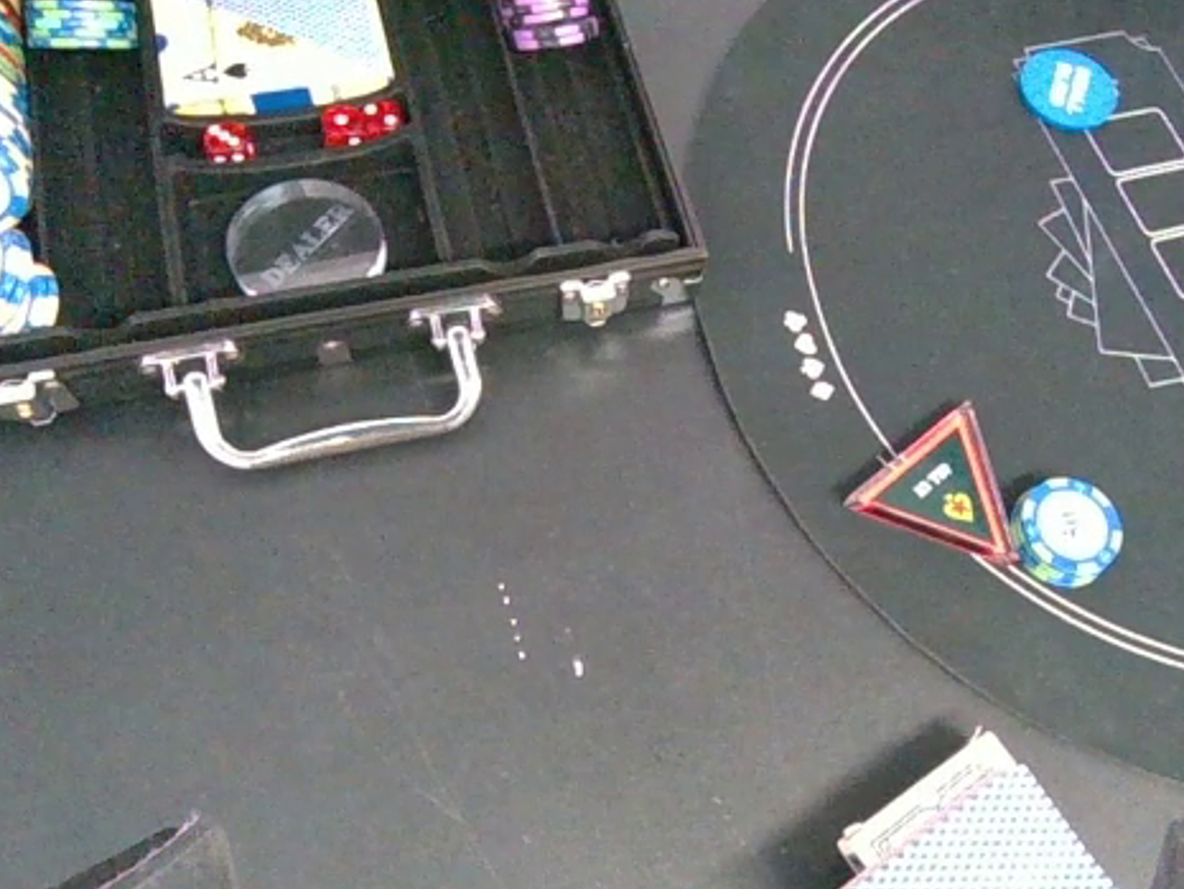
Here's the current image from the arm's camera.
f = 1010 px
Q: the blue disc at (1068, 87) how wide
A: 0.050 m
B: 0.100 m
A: A
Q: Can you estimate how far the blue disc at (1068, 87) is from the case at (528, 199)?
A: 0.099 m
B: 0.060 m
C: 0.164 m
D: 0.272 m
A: D
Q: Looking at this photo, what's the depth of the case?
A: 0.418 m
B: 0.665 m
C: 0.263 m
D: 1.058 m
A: A
